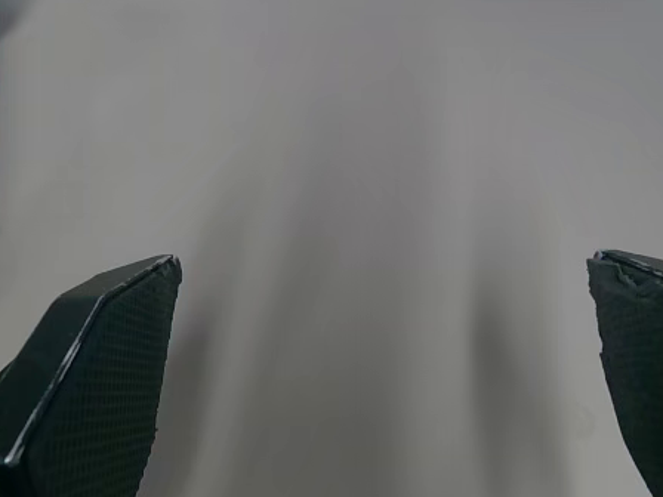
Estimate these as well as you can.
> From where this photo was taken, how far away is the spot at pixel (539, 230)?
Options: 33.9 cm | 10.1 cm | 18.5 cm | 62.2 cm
18.5 cm
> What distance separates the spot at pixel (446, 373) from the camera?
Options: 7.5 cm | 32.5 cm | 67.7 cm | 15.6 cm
15.6 cm
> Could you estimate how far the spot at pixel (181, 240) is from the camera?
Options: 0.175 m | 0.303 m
0.175 m
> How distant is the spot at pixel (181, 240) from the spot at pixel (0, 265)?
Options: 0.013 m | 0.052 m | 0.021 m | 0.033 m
0.052 m
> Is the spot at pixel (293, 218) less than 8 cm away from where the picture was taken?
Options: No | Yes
No
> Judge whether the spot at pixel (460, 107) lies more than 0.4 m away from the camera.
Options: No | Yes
No
